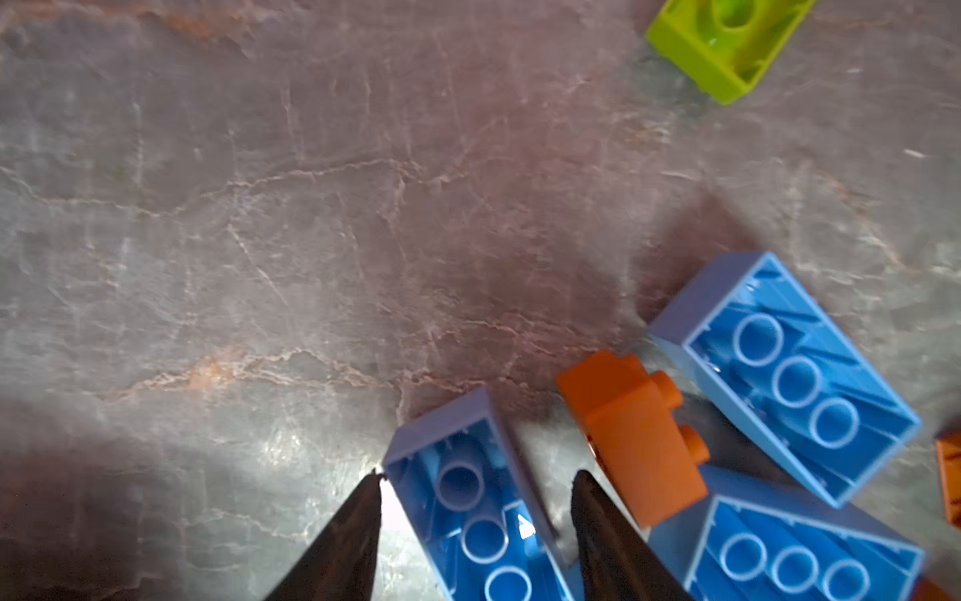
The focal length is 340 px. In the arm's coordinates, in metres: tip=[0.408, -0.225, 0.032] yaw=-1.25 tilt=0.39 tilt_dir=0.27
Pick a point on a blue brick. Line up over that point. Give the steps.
Blue brick: at (819, 458)
Going straight down, the gripper lands at: (474, 494)
Gap right in the picture ≈ 0.101 m
Gap up in the picture ≈ 0.006 m
Picture right, in the arm's axes = (cos(yaw), sin(yaw)) = (cos(-1.25), sin(-1.25)) = (0.315, -0.949)
Picture up, in the arm's axes = (-sin(yaw), cos(yaw)) = (0.949, 0.315)
Move = gap right · picture right + gap up · picture up = 0.101 · (0.315, -0.949) + 0.006 · (0.949, 0.315) = (0.038, -0.094) m
New position = tip + move = (0.408, -0.225) + (0.038, -0.094) = (0.446, -0.319) m
Length of the move = √(0.038² + (-0.094)²) = 0.101 m
Lined up before moving (within 0.02 m)? 0.101 ≥ 0.02, so no
